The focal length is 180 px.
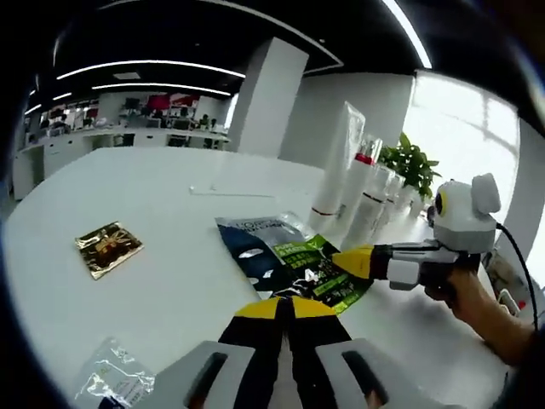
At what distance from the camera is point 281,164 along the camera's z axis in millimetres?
796

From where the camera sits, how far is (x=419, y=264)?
0.115 meters

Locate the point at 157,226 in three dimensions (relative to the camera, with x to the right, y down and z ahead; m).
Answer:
(-0.140, 0.013, 0.171)

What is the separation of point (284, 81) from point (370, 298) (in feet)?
8.587

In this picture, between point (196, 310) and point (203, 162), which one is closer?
point (196, 310)

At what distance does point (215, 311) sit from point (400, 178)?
0.884 feet

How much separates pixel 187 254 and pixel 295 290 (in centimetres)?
10.4

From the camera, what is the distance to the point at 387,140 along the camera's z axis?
1.898 meters

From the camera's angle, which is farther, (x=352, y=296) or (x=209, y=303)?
(x=352, y=296)

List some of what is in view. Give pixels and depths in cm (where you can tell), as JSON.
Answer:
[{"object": "green-and-navy sachet", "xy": [294, 268], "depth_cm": 16.6}, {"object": "upright bottles", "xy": [362, 200], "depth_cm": 19.6}, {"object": "white table", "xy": [128, 282]}]

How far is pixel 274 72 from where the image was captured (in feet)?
6.063

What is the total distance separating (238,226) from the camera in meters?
0.204

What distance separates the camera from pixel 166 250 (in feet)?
0.472

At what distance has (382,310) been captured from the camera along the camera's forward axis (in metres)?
0.141

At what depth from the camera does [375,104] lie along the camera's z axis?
6.358ft

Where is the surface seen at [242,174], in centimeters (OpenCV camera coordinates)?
(-10.3, -10.7, 46.5)

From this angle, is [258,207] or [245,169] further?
[245,169]

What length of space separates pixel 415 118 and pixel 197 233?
258.7cm
